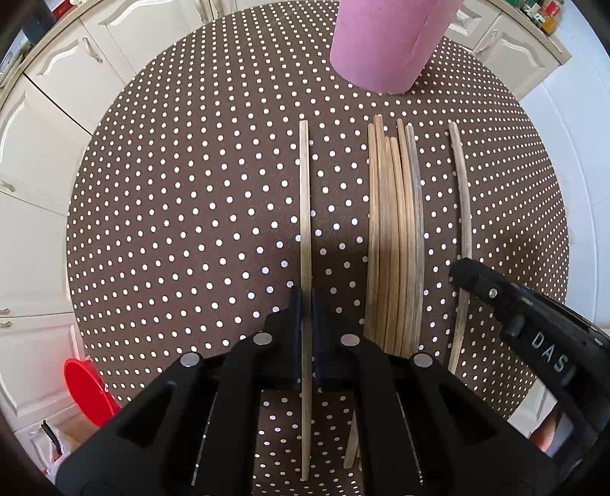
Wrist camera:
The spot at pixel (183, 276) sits 12.2 centimeters from the camera.
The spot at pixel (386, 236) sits 12.8 centimeters from the camera.
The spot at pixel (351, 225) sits 13.1 centimeters from the camera.
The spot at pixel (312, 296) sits 10.8 centimeters from the camera.
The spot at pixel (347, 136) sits 14.0 centimeters from the camera.
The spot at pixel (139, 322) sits 11.5 centimeters from the camera.
